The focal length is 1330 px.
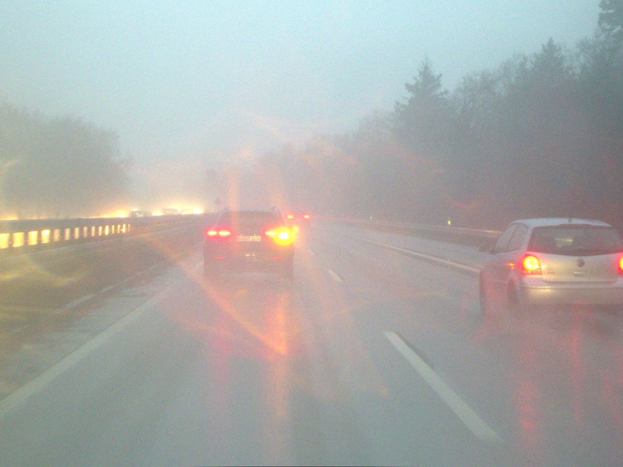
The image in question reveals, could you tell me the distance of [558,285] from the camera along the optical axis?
16.2 m

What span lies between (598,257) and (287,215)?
10.5m

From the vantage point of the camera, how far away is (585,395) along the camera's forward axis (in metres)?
16.2

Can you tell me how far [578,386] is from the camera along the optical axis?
636 inches

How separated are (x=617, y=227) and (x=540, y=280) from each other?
113 centimetres

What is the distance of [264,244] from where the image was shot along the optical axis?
25.9 meters

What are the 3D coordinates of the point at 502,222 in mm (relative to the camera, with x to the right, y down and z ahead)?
(2336, -134, 16348)

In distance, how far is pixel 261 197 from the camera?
25863mm

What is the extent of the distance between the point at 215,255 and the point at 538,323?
1077 centimetres

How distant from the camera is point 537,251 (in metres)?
16.3

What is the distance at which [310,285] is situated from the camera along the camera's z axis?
26.0m

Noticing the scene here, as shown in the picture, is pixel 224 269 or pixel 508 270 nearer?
pixel 508 270

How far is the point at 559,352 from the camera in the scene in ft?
53.2

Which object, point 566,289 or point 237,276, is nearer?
point 566,289

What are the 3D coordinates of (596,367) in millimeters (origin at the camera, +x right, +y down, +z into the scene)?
(3424, 1597, 16092)

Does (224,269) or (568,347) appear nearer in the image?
(568,347)

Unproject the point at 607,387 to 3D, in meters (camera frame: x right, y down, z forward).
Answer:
(3.56, 1.84, 16.11)

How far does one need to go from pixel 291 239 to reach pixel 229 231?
1.23 metres

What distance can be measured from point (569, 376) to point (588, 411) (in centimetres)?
47

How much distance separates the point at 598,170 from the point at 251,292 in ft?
35.3

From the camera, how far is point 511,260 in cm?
1636
